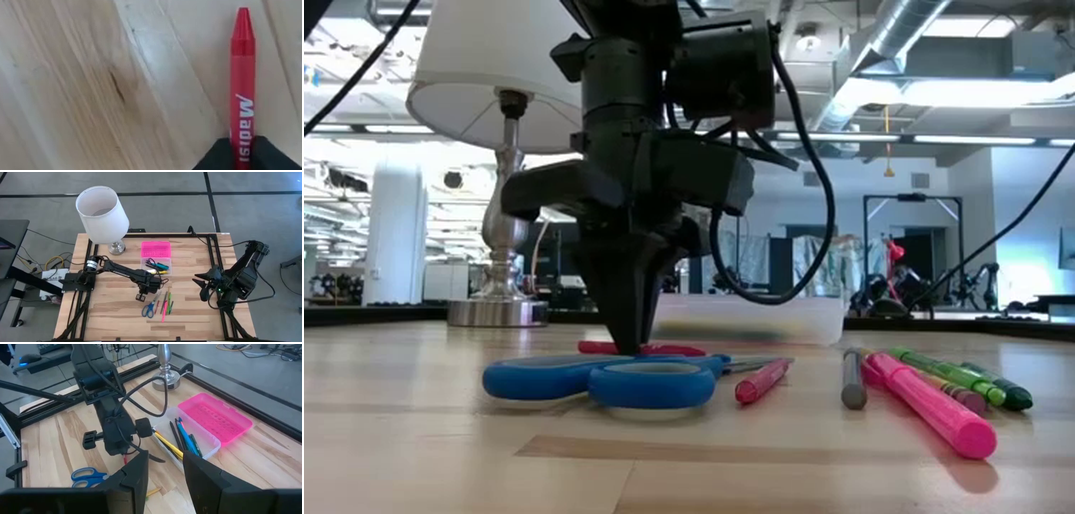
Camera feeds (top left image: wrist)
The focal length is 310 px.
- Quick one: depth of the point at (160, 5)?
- Its depth is about 3.4 inches.
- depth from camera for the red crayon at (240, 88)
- It's 3.2 inches away.
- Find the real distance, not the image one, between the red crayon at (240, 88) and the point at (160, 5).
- Somewhere around 1.2 inches.
